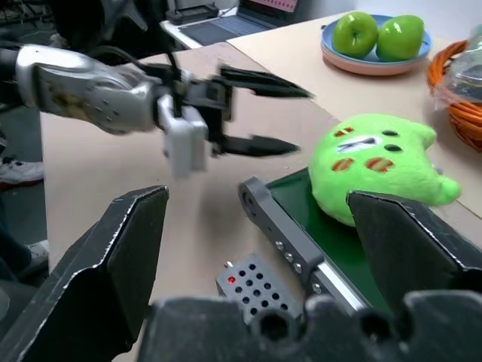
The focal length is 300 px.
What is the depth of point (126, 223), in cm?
6.8
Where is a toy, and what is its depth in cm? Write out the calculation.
Location: (373, 152)
Edges: (311, 180), (424, 154)
Span in the image = sqrt((424 - 311)^2 + (180 - 154)^2) = 116 px
True span ≈ 8.5 cm
Distance from the camera = focal length * true span / span in the image = 300 * 8.5 / 116 = 22.0 cm
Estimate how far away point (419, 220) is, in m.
0.069
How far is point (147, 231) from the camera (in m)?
0.079
